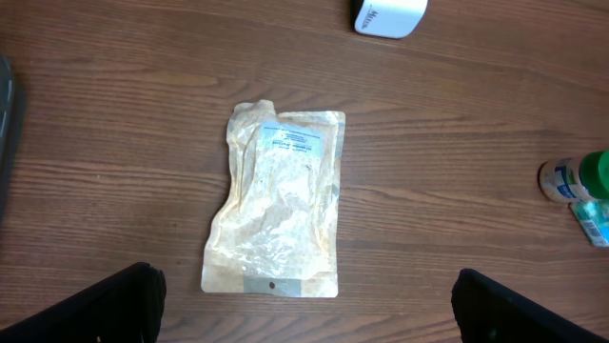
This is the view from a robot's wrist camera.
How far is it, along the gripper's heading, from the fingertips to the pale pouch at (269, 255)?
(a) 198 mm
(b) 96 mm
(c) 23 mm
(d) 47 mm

(a)

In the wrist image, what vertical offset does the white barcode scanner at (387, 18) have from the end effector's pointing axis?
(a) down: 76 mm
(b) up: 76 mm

(b)

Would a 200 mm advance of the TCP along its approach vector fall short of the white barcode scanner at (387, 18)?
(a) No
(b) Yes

(b)

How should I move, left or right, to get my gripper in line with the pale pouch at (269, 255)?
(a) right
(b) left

(b)

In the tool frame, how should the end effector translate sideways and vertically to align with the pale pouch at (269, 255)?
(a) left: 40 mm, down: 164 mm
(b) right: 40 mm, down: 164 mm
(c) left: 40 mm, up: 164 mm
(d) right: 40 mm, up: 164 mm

(a)

